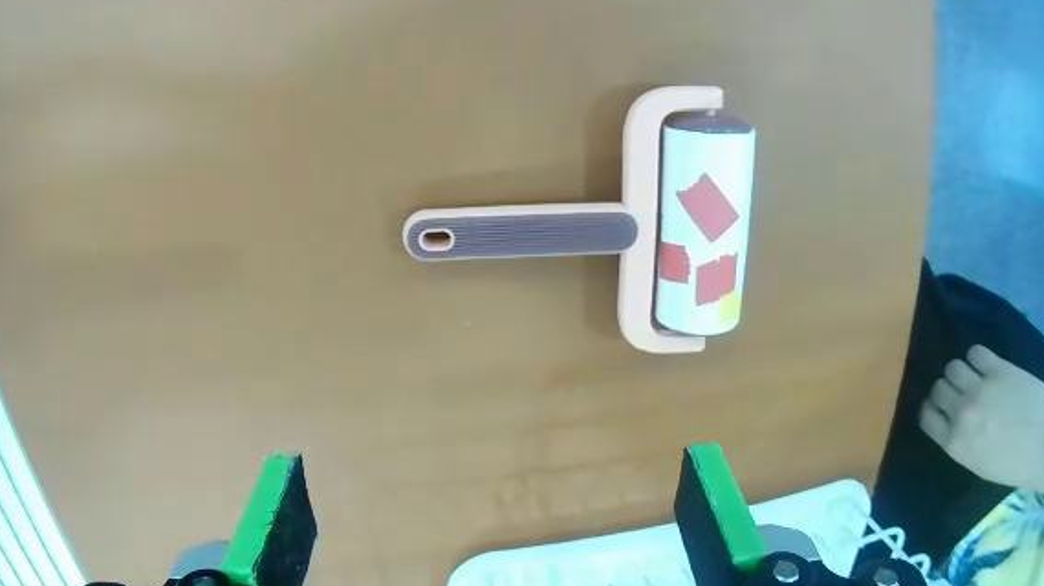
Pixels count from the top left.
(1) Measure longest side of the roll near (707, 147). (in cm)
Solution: 11.0 cm.
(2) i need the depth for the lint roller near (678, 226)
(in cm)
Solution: 31.5 cm.
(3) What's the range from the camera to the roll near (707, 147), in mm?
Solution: 298 mm.
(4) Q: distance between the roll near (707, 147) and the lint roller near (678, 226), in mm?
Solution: 41 mm.
